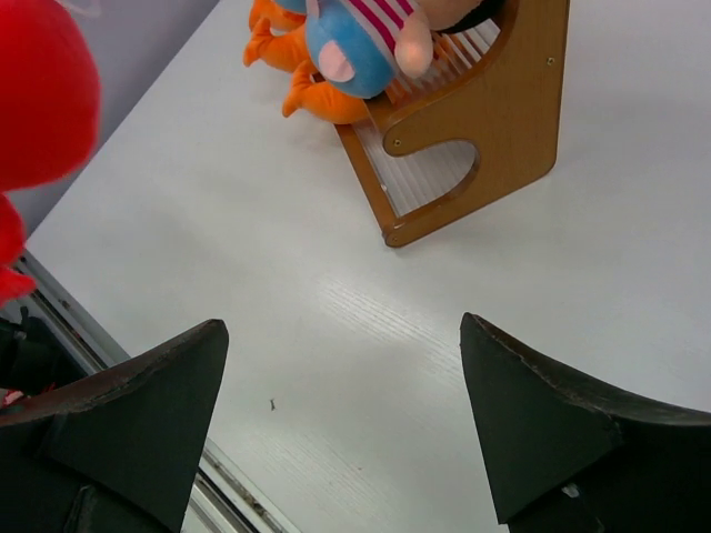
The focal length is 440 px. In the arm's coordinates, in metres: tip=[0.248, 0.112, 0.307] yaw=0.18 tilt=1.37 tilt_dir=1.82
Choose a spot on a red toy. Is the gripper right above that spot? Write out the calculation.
Red toy: pixel (50, 91)
Spot straight below the gripper: (459, 431)
Offset right in the picture ~ -0.107 m
Offset up in the picture ~ 0.097 m
Picture right, in the arm's axes = (cos(yaw), sin(yaw)) = (cos(0.18), sin(0.18)) = (0.984, 0.179)
Picture up, in the arm's axes = (-sin(yaw), cos(yaw)) = (-0.179, 0.984)
Move = offset right * picture right + offset up * picture up = -0.107 * (0.984, 0.179) + 0.097 * (-0.179, 0.984) = (-0.123, 0.076) m
New position = tip + move = (0.248, 0.112) + (-0.123, 0.076) = (0.125, 0.188) m
Length of the move = sqrt((-0.123)**2 + 0.076**2) = 0.145 m
Lined up (within 0.02 m)? 0.145 >= 0.02, so no
